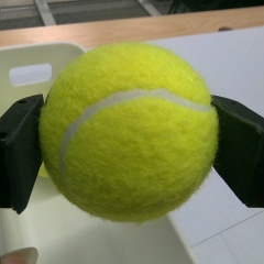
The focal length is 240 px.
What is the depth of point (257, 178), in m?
0.079
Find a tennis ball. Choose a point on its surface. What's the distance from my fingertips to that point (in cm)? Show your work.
Where the fingertips would meet: at (119, 121), depth: about 10.8 cm
Tennis ball: at (129, 132), depth: about 7.4 cm
Forward = object depth - fingertip depth = 7.4 - 10.8 = -3.4 cm
Right of the fingertips: about 0.2 cm
Down from the fingertips: about 0.5 cm
Straight-line distance = sqrt(forward^2 + right^2 + down^2) = sqrt((-3.4)^2 + 0.2^2 + 0.5^2) = 3.4 cm
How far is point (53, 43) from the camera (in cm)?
22.6
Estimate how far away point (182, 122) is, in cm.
7.7
